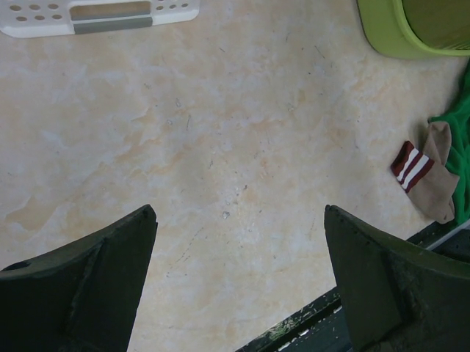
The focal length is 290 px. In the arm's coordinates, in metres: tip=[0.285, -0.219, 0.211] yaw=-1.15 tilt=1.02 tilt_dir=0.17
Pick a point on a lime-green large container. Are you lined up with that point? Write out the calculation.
Lime-green large container: at (415, 29)
Where the gripper would land if it went straight down: (180, 208)
Offset right in the picture ~ 0.293 m
Offset up in the picture ~ 0.235 m
Picture right, in the arm's axes = (cos(yaw), sin(yaw)) = (cos(-1.15), sin(-1.15)) = (0.408, -0.913)
Picture up, in the arm's axes = (-sin(yaw), cos(yaw)) = (0.913, 0.408)
Move = offset right * picture right + offset up * picture up = 0.293 * (0.408, -0.913) + 0.235 * (0.913, 0.408) = (0.334, -0.172) m
Goal = tip + move = (0.285, -0.219) + (0.334, -0.172) = (0.619, -0.391) m
Distance to move = sqrt(0.334**2 + (-0.172)**2) = 0.376 m
Lined up (within 0.02 m)? 0.376 >= 0.02, so no
